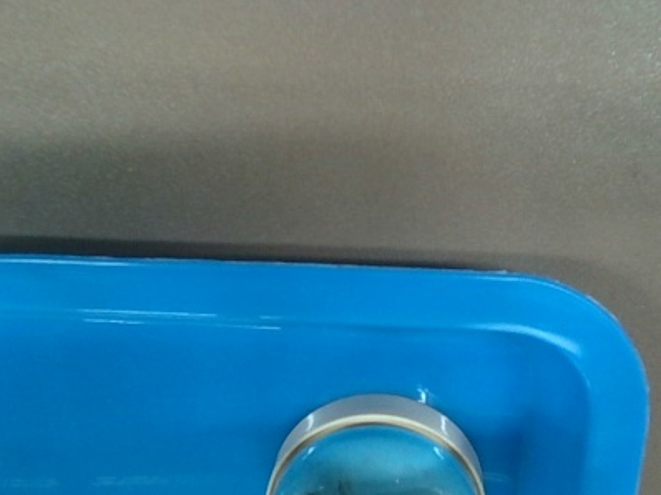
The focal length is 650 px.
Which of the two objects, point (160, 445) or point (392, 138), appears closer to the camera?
point (392, 138)

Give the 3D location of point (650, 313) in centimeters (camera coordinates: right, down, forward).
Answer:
(9.0, 1.8, 17.2)

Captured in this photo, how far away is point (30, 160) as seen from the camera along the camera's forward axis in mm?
187

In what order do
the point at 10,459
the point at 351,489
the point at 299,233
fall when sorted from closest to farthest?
the point at 351,489 → the point at 299,233 → the point at 10,459

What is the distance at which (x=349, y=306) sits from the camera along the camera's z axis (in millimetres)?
154

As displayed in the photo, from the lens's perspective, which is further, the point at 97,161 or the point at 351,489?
the point at 97,161

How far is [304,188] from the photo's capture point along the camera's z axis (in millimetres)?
179

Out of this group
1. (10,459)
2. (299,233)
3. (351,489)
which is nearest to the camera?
(351,489)

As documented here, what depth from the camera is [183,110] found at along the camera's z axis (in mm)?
179

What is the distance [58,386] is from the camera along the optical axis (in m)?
0.198

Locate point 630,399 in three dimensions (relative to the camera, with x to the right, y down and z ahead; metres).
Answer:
(0.072, 0.036, 0.146)

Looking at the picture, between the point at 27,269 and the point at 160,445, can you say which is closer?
the point at 27,269

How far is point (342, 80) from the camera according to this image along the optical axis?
172 mm

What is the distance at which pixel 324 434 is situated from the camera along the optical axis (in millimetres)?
173

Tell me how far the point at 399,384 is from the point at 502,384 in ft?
0.098

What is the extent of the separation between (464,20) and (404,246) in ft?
0.198

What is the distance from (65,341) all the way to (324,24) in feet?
0.382

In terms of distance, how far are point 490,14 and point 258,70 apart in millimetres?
61

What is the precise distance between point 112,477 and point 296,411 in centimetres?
6.3

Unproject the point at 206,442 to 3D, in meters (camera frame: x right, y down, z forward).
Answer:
(-0.037, 0.059, 0.195)

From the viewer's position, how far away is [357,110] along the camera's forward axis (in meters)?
0.173

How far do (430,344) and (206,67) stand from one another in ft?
0.315

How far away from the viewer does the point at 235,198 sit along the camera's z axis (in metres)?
0.182
